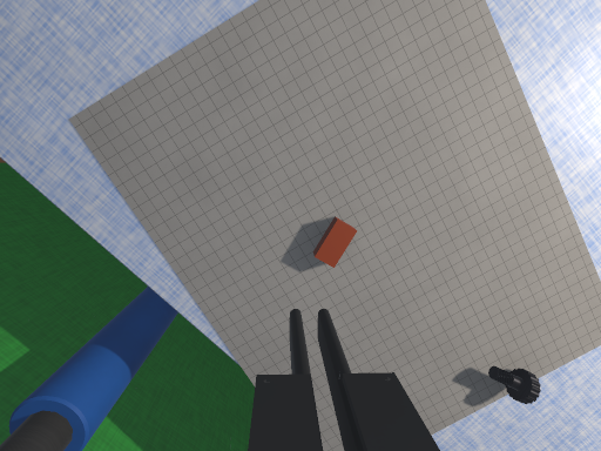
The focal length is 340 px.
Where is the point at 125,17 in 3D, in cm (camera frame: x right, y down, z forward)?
(-17.4, -20.7, 33.3)

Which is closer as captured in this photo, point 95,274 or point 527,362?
point 527,362

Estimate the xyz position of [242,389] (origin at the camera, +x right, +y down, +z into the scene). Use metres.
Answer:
(-0.165, 0.466, 0.955)

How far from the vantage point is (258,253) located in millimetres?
384

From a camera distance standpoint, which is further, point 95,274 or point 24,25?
point 95,274

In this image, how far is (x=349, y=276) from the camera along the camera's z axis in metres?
0.394

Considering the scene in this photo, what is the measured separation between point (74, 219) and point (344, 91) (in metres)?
0.324

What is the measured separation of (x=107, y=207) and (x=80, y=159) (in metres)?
0.056

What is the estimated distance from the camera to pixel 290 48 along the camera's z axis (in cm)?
34.5

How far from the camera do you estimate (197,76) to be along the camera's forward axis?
34.6 centimetres

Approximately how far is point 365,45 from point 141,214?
29.9 centimetres

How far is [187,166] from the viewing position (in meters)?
0.362

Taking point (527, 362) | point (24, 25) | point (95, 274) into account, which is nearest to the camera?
point (24, 25)

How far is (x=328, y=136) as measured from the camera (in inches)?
14.30

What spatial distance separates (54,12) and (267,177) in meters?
0.261

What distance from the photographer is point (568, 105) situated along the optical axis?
371 mm

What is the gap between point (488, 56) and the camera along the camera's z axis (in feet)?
1.168
